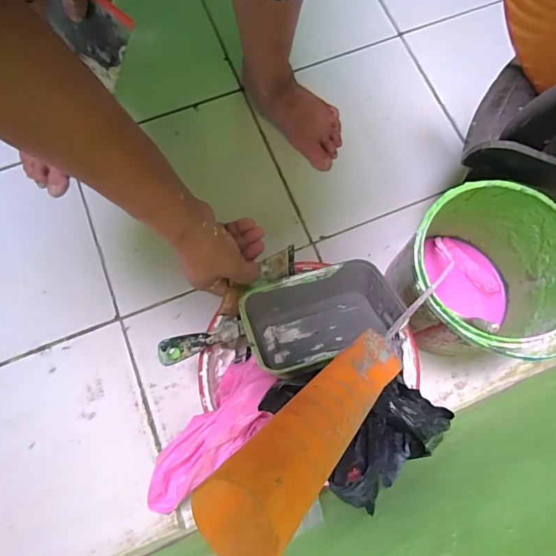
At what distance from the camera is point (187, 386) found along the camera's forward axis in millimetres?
581

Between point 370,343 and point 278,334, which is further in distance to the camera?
point 278,334

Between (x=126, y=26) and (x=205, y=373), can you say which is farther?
(x=205, y=373)

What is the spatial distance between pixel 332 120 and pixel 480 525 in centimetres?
58.9

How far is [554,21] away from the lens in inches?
15.49

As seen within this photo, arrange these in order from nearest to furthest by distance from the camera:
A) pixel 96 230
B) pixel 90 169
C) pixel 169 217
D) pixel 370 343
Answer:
pixel 370 343 < pixel 90 169 < pixel 169 217 < pixel 96 230

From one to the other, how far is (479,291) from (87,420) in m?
0.590

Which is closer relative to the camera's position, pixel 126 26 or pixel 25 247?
pixel 126 26

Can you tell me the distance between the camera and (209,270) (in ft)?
1.320

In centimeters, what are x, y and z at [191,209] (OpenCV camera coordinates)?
(-7.8, -6.4, 36.8)

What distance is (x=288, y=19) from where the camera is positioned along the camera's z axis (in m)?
0.525

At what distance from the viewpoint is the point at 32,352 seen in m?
0.594

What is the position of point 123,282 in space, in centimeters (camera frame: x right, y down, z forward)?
(-23.5, 0.6, 61.5)

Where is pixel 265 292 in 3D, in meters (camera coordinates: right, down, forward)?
(-0.015, 0.017, 0.497)

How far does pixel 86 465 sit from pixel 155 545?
0.141m

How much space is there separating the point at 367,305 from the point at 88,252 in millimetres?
437

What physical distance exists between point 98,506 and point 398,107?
0.785 metres

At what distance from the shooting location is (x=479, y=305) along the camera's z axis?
0.579 metres

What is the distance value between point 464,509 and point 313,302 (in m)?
0.276

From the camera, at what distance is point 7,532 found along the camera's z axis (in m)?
0.524

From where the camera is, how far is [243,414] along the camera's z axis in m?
0.430

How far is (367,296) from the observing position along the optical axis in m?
0.505

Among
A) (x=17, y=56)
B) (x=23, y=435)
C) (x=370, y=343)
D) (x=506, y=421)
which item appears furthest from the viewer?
(x=23, y=435)
